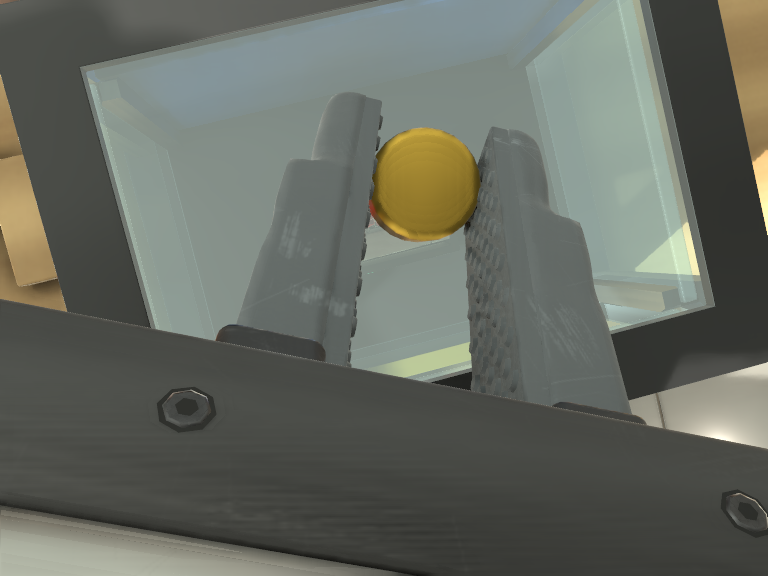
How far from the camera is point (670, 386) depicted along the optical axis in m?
0.165

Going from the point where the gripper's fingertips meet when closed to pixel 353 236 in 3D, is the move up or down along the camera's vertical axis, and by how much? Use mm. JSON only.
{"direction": "down", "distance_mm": 20}

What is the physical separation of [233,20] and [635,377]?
0.118 meters

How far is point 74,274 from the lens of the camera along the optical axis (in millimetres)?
152

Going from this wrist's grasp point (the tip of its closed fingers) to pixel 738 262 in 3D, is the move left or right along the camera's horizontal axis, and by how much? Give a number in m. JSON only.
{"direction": "right", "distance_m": 0.073}

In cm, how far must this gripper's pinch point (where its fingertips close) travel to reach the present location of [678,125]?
6.0

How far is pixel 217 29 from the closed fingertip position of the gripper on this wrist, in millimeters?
51

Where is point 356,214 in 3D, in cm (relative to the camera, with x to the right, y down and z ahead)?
(-0.4, -1.1, 11.0)

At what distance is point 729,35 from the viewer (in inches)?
11.04

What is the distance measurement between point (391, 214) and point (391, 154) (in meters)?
0.011

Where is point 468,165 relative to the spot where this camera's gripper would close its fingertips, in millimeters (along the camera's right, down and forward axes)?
(8, 4, -12)

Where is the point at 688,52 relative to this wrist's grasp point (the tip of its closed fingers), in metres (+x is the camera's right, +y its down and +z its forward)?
(0.060, -0.025, 0.012)

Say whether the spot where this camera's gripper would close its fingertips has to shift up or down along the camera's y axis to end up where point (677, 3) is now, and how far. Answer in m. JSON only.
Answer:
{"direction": "up", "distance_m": 0.036}

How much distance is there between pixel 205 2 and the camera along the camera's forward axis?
0.152m

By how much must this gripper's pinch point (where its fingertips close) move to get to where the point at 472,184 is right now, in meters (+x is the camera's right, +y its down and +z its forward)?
(0.009, 0.008, -0.011)

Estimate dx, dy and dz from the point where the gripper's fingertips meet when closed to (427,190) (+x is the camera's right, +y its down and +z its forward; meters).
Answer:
(0.000, 0.009, -0.012)

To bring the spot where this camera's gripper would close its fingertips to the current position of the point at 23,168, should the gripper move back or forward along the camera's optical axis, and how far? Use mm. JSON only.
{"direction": "forward", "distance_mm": 99}

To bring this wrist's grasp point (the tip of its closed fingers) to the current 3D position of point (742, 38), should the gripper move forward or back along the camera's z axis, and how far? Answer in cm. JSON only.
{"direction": "forward", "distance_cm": 13.1}

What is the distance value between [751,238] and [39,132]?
15.8cm

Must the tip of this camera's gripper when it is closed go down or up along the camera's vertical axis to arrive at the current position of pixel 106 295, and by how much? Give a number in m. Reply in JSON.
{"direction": "down", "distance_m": 0.029}
